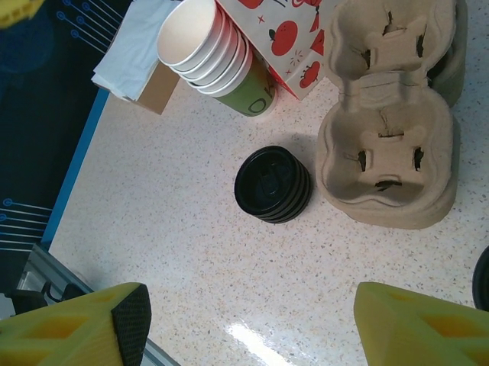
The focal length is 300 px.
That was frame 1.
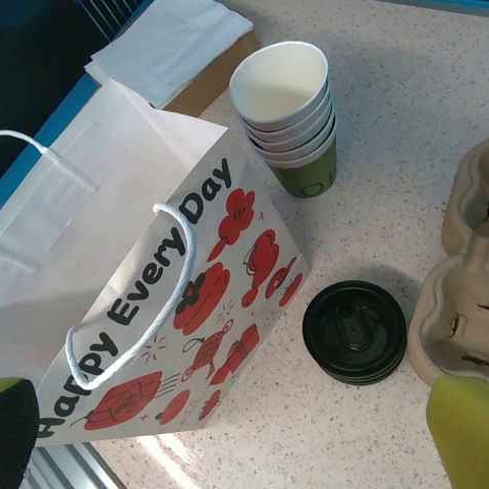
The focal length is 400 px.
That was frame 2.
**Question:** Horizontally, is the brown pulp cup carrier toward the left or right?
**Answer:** right

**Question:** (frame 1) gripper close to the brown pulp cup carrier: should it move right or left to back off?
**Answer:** left

